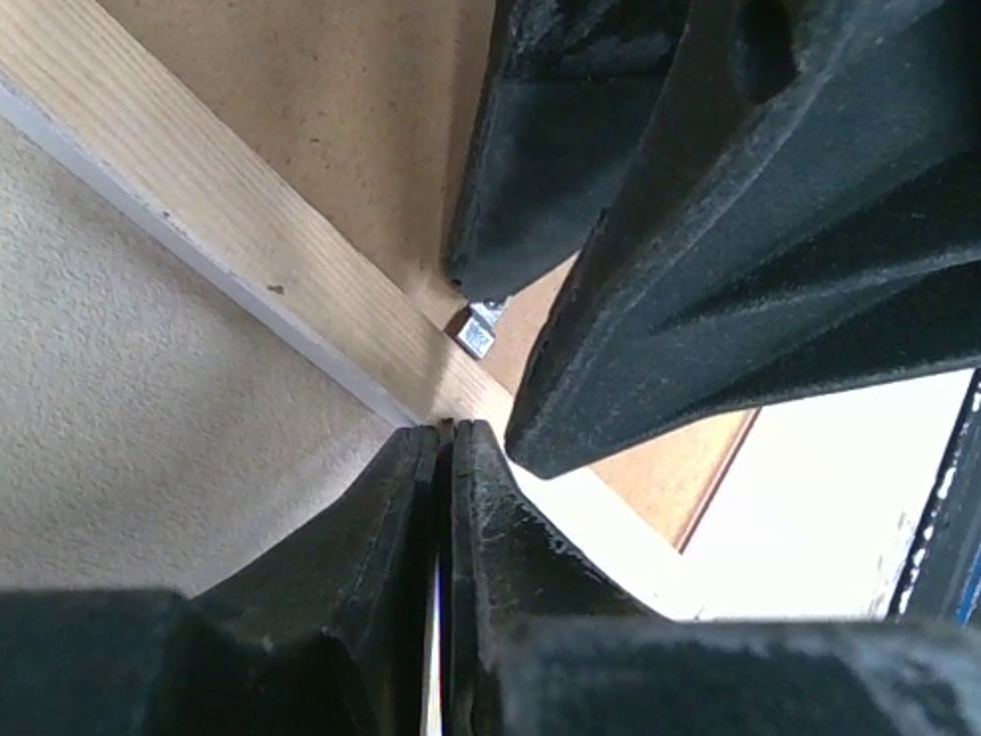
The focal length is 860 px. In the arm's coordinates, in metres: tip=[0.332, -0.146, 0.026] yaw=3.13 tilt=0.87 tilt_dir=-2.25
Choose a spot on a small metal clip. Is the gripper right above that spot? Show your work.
Small metal clip: at (480, 333)
Where the gripper would land: (391, 416)
Gap right in the picture ≈ 0.015 m
Gap up in the picture ≈ 0.016 m
Picture right, in the arm's axes = (cos(yaw), sin(yaw)) = (cos(3.13), sin(3.13)) = (-1.000, 0.012)
Picture up, in the arm's axes = (-sin(yaw), cos(yaw)) = (-0.012, -1.000)
Move = gap right × picture right + gap up × picture up = 0.015 × (-1.000, 0.012) + 0.016 × (-0.012, -1.000) = (-0.015, -0.016) m
New position = tip + move = (0.332, -0.146) + (-0.015, -0.016) = (0.317, -0.162) m
Distance to move = √((-0.015)² + (-0.016)²) = 0.022 m
Lined up (within 0.02 m)? 0.022 ≥ 0.02, so no
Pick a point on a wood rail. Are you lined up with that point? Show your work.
Wood rail: at (130, 132)
Where the gripper would land: (391, 416)
Gap right in the picture ≈ -0.049 m
Gap up in the picture ≈ 0.052 m
Picture right, in the arm's axes = (cos(yaw), sin(yaw)) = (cos(3.13), sin(3.13)) = (-1.000, 0.012)
Picture up, in the arm's axes = (-sin(yaw), cos(yaw)) = (-0.012, -1.000)
Move = gap right × picture right + gap up × picture up = -0.049 × (-1.000, 0.012) + 0.052 × (-0.012, -1.000) = (0.048, -0.053) m
New position = tip + move = (0.332, -0.146) + (0.048, -0.053) = (0.380, -0.199) m
Distance to move = √(0.048² + (-0.053)²) = 0.072 m
Lined up (within 0.02 m)? 0.072 ≥ 0.02, so no
